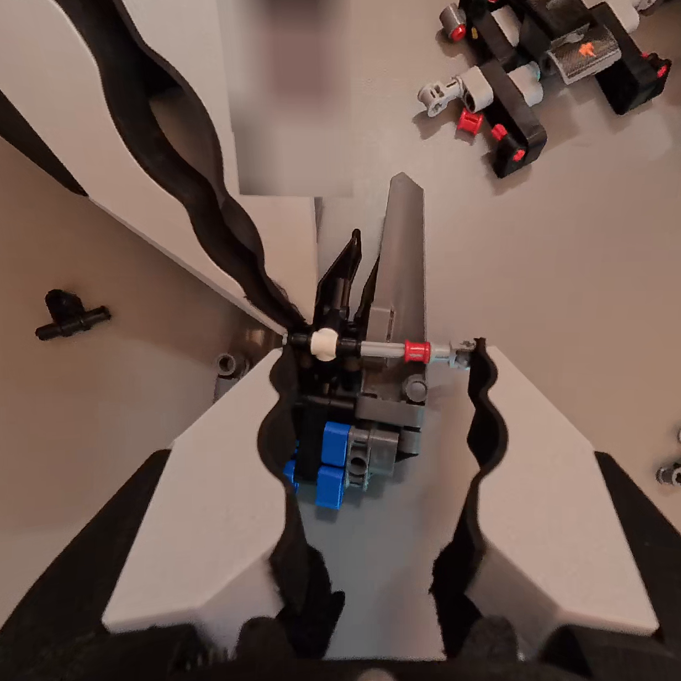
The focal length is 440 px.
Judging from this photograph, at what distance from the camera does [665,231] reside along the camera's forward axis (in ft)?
0.573

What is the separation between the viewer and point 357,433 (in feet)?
0.460

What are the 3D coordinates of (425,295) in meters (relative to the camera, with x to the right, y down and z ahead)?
(0.035, -0.016, 0.172)

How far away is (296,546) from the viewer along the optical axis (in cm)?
7.1

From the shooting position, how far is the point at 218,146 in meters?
0.116

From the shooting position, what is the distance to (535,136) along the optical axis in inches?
6.47

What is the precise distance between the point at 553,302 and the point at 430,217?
5.9 centimetres

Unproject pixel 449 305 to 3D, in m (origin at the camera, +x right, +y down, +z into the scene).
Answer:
(0.044, -0.012, 0.172)

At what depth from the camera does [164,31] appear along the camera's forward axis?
103 mm

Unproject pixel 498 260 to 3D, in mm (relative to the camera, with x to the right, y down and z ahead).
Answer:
(64, -30, 174)

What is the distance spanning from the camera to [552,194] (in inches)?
6.99

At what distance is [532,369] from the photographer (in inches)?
6.60

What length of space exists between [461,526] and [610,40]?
0.177 meters

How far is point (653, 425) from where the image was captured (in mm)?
163
